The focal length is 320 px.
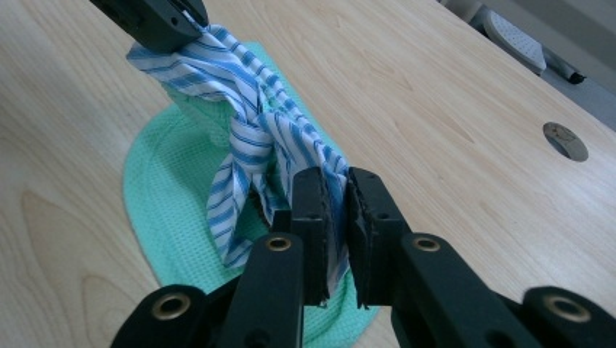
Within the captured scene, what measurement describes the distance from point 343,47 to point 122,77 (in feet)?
0.63

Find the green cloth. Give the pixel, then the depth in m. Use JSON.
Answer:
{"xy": [167, 218], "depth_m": 0.170}

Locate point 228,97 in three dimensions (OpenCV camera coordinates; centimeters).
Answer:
(-2.6, -2.6, 10.6)

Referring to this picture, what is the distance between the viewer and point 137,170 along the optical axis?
0.590 feet

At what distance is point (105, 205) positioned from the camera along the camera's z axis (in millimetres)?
167

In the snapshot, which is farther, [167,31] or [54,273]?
[54,273]

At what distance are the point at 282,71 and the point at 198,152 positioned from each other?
0.349 ft

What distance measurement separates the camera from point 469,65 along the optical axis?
34.6cm

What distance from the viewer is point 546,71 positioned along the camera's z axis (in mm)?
1607

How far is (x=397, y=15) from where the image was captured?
0.36 m

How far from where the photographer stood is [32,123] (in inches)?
7.12

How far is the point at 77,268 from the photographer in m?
0.15

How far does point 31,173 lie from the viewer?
6.54 inches

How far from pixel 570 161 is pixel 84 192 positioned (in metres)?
0.39

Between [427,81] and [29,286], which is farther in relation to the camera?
[427,81]

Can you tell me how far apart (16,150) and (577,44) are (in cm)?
141.1

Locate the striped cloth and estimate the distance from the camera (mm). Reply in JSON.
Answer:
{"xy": [243, 109], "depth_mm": 108}

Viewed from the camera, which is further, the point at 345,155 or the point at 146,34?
the point at 345,155

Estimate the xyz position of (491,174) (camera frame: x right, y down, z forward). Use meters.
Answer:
(0.152, 0.001, 0.258)
